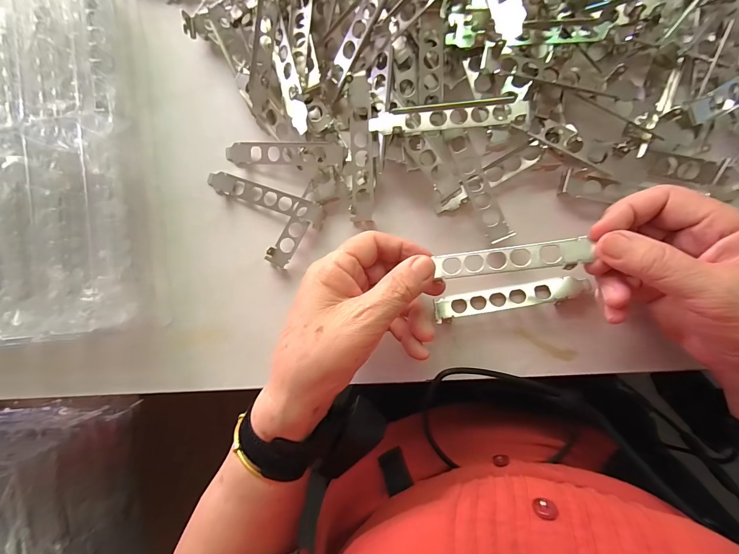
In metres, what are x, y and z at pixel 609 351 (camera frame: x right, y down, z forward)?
(0.188, 0.058, 0.266)

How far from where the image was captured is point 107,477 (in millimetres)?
547

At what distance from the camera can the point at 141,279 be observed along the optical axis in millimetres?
326

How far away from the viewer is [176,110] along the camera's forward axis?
0.328 metres

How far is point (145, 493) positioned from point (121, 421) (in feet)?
0.448

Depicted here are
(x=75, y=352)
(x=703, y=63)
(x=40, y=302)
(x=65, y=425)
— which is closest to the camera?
(x=703, y=63)

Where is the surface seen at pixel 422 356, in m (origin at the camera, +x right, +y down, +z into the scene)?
(0.038, 0.058, 0.245)

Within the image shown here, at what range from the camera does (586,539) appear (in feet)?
0.588

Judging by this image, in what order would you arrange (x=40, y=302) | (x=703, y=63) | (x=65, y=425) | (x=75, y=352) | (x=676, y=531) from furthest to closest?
(x=65, y=425), (x=75, y=352), (x=40, y=302), (x=703, y=63), (x=676, y=531)

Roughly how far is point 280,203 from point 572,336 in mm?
270

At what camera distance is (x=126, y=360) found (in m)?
0.336

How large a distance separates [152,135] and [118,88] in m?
0.050

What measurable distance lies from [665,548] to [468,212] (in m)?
0.229

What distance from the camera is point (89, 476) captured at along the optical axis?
0.521 meters

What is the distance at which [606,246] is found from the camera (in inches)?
8.56

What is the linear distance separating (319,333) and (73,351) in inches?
11.57

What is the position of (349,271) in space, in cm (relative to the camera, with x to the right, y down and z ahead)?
(-1.4, -0.3, 23.1)

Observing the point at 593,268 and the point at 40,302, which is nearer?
the point at 593,268

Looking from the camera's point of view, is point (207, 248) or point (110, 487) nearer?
point (207, 248)

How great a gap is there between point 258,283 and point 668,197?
1.029ft

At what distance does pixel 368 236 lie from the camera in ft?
0.803

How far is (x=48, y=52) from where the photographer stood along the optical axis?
0.291 metres

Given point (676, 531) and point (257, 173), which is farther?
point (257, 173)
